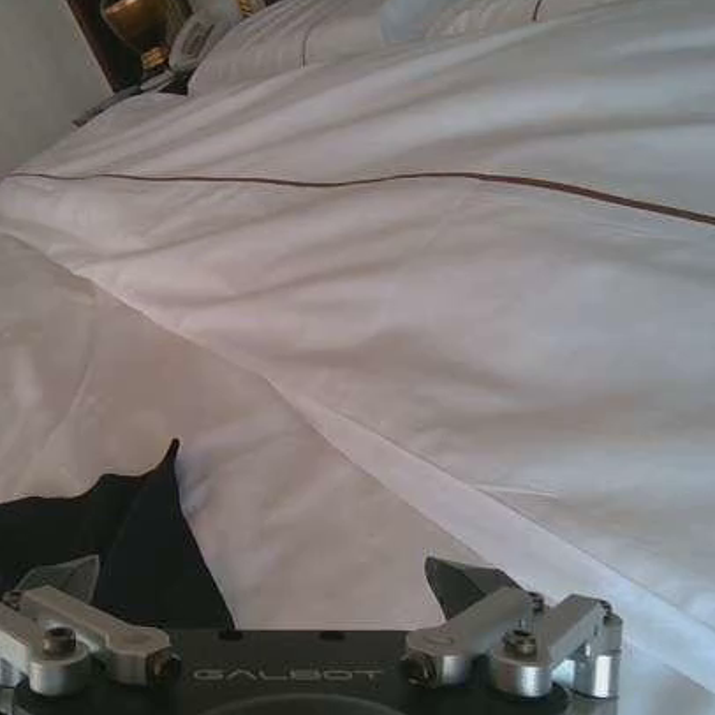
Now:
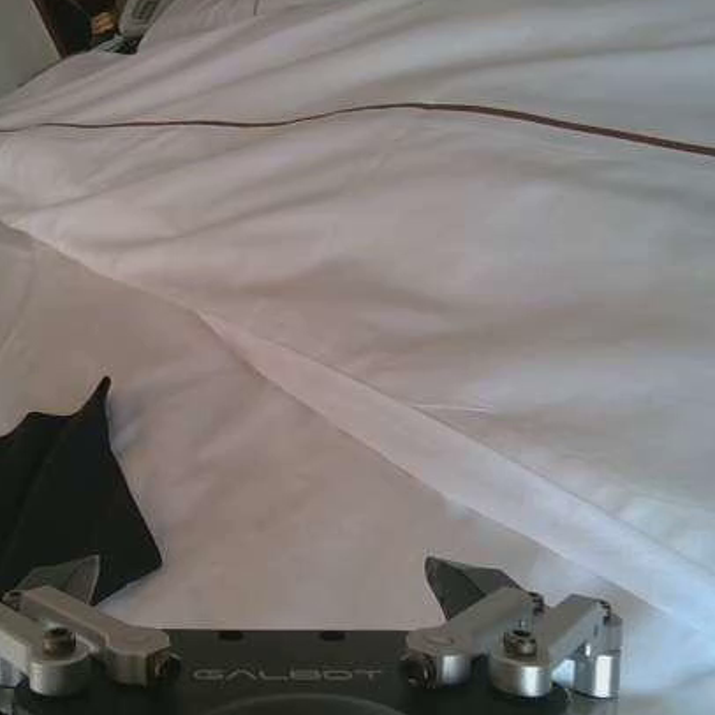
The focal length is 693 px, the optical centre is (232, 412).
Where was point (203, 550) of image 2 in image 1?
[275, 618]
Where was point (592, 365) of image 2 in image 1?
[656, 454]
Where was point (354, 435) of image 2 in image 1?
[419, 509]
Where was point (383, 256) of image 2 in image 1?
[443, 330]
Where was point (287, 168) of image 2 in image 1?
[346, 234]
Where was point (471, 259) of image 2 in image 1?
[531, 338]
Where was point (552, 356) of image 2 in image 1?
[615, 443]
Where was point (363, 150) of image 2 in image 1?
[421, 220]
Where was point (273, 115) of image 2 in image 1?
[330, 176]
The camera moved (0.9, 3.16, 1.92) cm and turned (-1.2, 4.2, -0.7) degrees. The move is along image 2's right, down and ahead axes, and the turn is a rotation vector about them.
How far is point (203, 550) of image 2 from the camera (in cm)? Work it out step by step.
In image 1: (275, 618)
Lens distortion: small
Without the rotation = (275, 618) rotated by (1.2, -4.2, 0.7) degrees = (222, 602)
Parallax in y = 602 − 550 = 52 px
Pixels from centre = 602 − 412 = 190 px
Depth = (focal length × move down − pixels from centre × move ahead) / parallax = (693 × 3.16 − 190 × 1.92) / 52 = (2189.88 − 364.8) / 52 = 1825.08 / 52 = 35.1 cm
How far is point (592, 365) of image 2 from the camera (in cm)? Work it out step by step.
In image 1: (656, 454)
Lens distortion: small
Without the rotation = (656, 454) rotated by (1.2, -4.2, 0.7) degrees = (588, 443)
Parallax in y = 443 − 365 = 78 px
Pixels from centre = 443 − 412 = 31 px
Depth = (focal length × move down − pixels from centre × move ahead) / parallax = (693 × 3.16 − 31 × 1.92) / 78 = (2189.88 − 59.52) / 78 = 2130.36 / 78 = 27.3 cm
